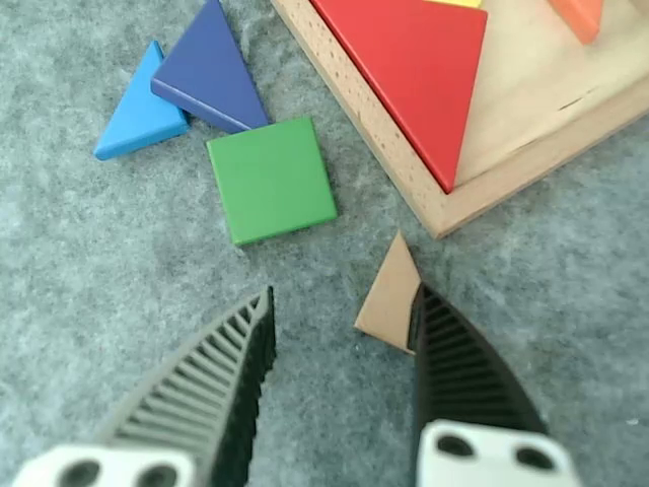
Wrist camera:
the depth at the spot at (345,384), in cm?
13.8 cm.
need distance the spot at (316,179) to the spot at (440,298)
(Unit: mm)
47 mm.
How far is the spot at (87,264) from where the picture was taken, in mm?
145 mm.
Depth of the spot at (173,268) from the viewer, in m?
0.144 m.
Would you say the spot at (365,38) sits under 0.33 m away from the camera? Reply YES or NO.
YES.
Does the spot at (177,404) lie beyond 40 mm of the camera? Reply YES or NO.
YES.
